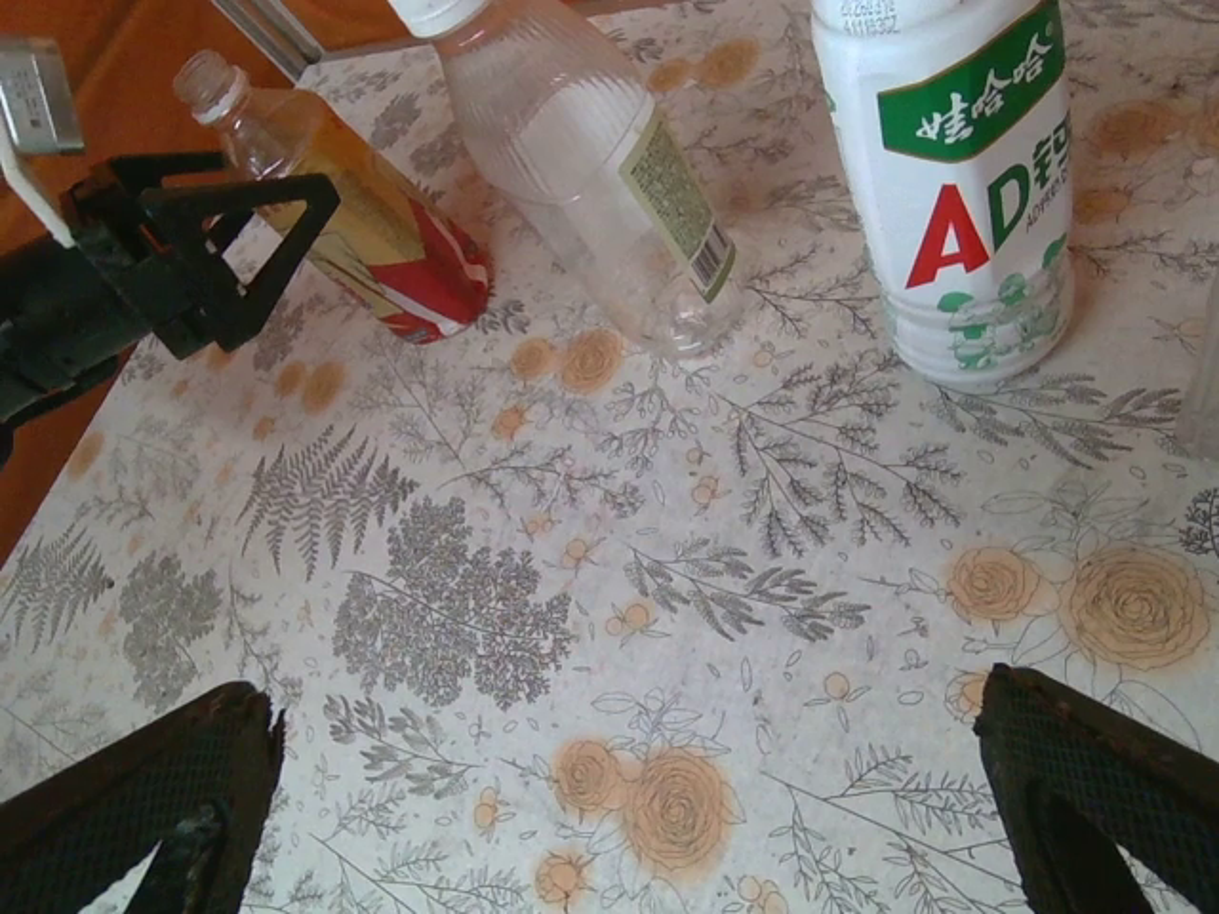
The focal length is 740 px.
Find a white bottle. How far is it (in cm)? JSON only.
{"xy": [962, 193], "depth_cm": 19.7}
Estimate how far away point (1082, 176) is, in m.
0.302
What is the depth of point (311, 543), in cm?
44.3
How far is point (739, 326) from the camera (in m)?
0.356
